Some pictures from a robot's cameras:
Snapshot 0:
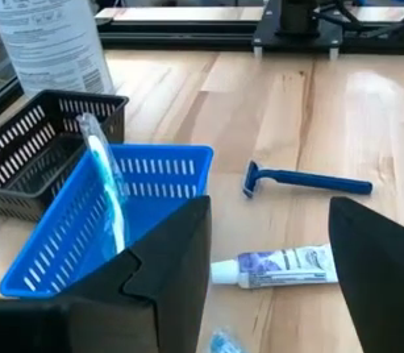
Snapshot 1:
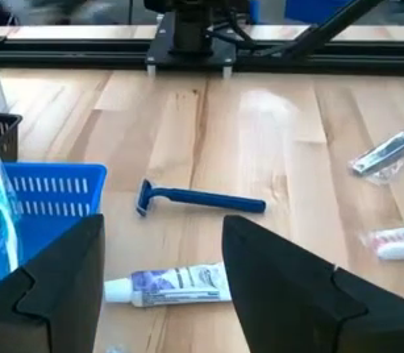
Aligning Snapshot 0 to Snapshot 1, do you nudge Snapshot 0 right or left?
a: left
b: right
a
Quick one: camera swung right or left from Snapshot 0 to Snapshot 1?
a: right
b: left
a
